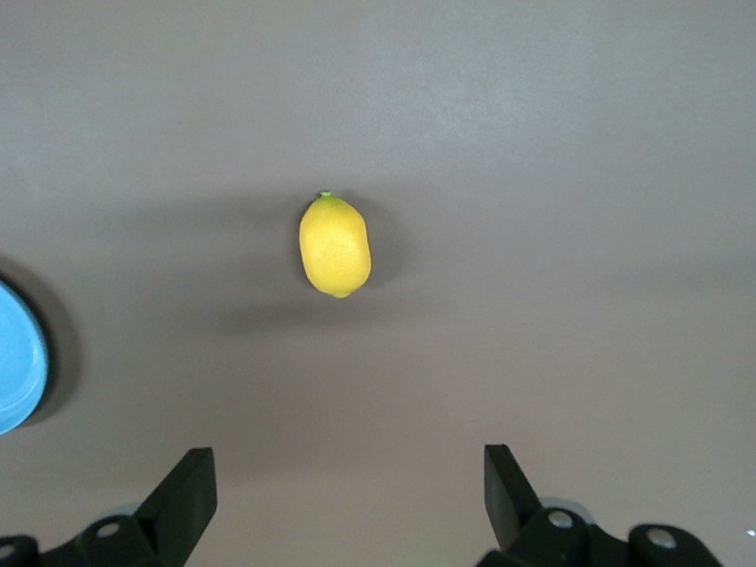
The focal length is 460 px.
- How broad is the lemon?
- ~58 mm
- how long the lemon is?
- ~94 mm
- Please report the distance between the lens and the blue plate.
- ~452 mm
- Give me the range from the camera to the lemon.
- ~381 mm
